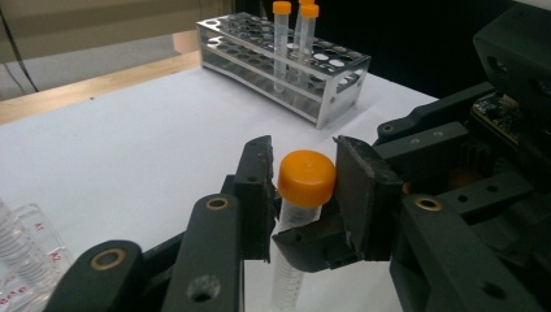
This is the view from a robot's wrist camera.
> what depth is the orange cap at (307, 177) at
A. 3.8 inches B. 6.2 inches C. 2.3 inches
A
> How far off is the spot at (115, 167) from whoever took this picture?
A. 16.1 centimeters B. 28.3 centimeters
B
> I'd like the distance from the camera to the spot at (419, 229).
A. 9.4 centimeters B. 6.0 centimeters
B
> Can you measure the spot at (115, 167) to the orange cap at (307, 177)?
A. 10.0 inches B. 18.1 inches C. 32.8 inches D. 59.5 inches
A
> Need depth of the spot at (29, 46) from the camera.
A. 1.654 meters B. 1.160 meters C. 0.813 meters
B
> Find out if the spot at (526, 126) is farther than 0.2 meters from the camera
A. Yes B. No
B
